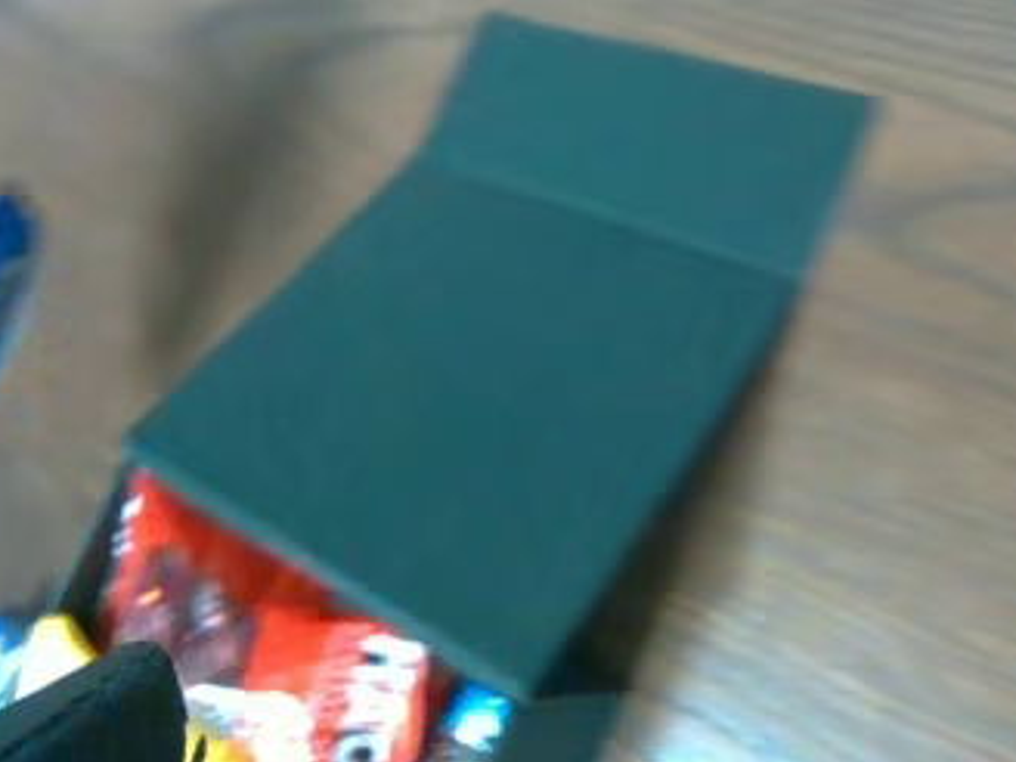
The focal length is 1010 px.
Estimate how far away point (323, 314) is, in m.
0.41
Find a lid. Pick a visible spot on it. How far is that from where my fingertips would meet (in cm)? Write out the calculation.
Where the fingertips would meet: at (654, 720), depth ≈ 9.5 cm
Lid: at (441, 422), depth ≈ 36.9 cm
Ahead = object depth - fingertip depth = 36.9 - 9.5 = 27.4 cm
Right of the fingertips ≈ -7.9 cm
Down from the fingertips ≈ -0.9 cm
Straight-line distance = √(ahead² + right² + down²) = √(27.4² + (-7.9)² + (-0.9)²) = 28.5 cm
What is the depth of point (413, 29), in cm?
49.3
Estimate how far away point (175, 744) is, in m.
0.10
